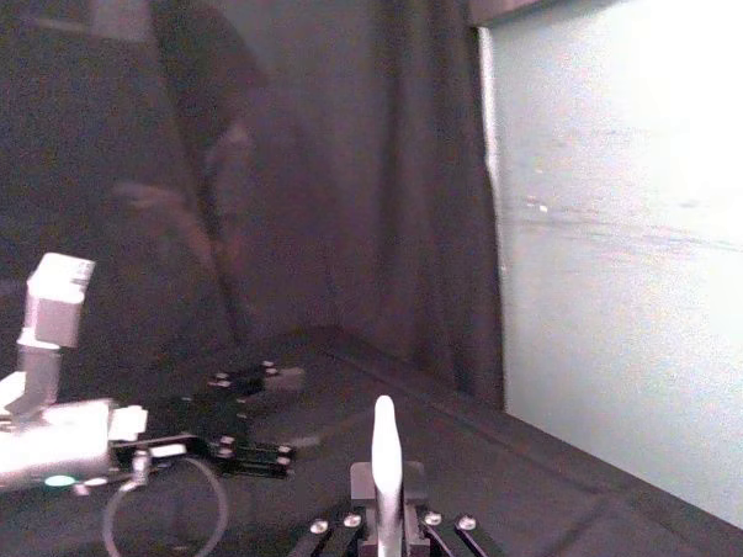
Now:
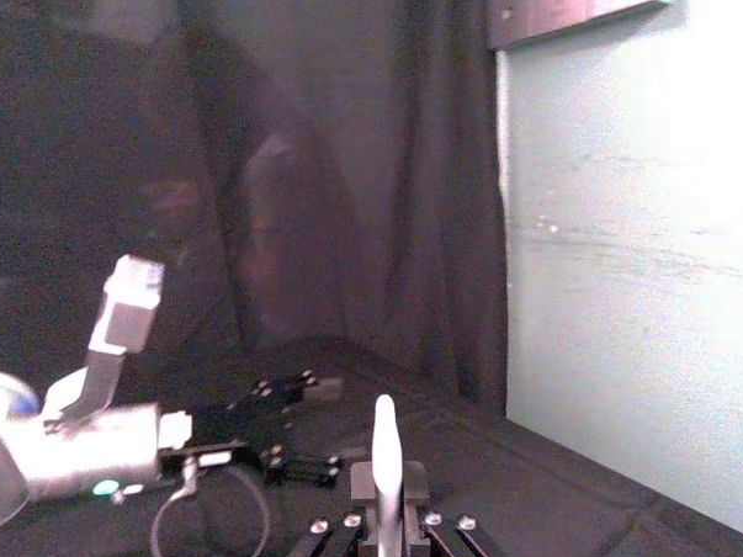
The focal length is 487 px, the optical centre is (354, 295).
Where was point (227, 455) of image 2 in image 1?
[180, 446]
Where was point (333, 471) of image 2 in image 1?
[284, 460]
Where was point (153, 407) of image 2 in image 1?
[105, 401]
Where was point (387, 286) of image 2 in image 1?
[377, 274]
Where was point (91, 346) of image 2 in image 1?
[25, 342]
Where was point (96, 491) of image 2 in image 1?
[50, 483]
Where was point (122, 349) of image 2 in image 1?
[53, 344]
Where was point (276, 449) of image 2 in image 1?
[227, 439]
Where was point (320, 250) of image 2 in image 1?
[307, 241]
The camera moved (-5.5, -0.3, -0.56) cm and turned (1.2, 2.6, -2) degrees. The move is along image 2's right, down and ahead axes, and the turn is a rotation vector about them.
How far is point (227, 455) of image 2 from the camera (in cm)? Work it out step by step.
Same point in image 1: (180, 446)
Lens distortion: small
With the camera's turn undone = (180, 446) rotated by (-1.2, -2.6, 2) degrees = (148, 453)
Shift in x = 148 − 227 = -79 px
Pixels from centre = 148 − 354 = -206 px
Depth = (focal length × move right − pixels from centre × move ahead) ÷ shift = (487 × (-5.5) − (-206) × (-0.56)) ÷ (-79) = (-2678.5 − 115.36) ÷ (-79) = -2793.86 ÷ (-79) = 35.4 cm
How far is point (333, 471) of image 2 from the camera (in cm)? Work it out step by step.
Same point in image 1: (284, 460)
Lens distortion: small
With the camera's turn undone = (284, 460) rotated by (-1.2, -2.6, 2) degrees = (255, 470)
Shift in x = 255 − 333 = -78 px
Pixels from centre = 255 − 354 = -99 px
Depth = (focal length × move right − pixels from centre × move ahead) ÷ shift = (487 × (-5.5) − (-99) × (-0.56)) ÷ (-78) = (-2678.5 − 55.44) ÷ (-78) = -2733.94 ÷ (-78) = 35.1 cm
